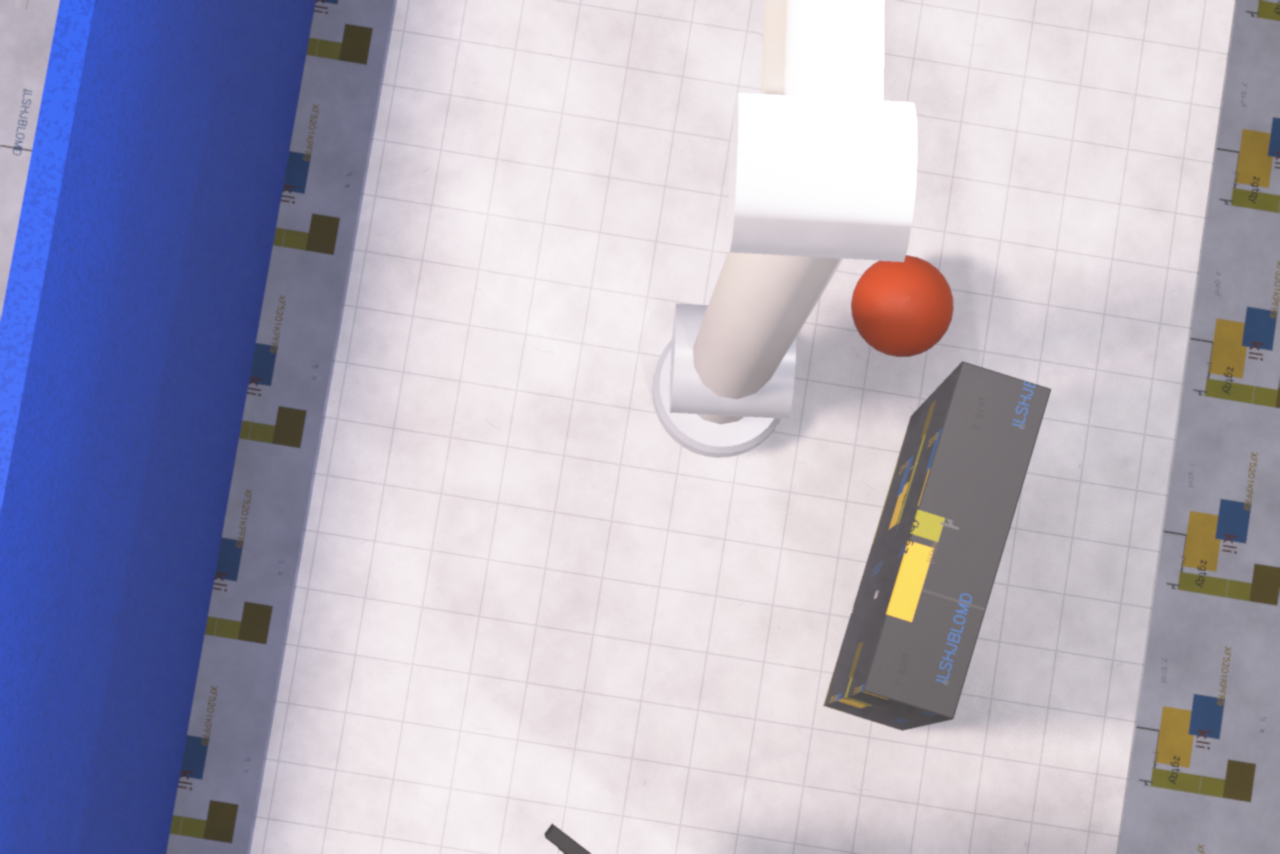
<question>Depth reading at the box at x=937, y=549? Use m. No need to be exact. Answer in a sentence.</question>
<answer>It's roughly 1.8 m from the lens.</answer>
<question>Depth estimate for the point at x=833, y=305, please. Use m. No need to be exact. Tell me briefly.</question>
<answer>Somewhere near 2.1 m.</answer>
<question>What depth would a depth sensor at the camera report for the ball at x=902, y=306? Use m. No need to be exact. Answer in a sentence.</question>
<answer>That's 2.1 m.</answer>
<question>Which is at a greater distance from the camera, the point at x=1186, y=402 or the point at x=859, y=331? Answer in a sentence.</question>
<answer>My answer is the point at x=1186, y=402.</answer>
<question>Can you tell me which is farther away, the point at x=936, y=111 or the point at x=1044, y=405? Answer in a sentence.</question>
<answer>The point at x=936, y=111 is more distant.</answer>
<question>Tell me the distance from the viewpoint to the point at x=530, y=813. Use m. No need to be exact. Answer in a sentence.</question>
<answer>That's 2.1 m.</answer>
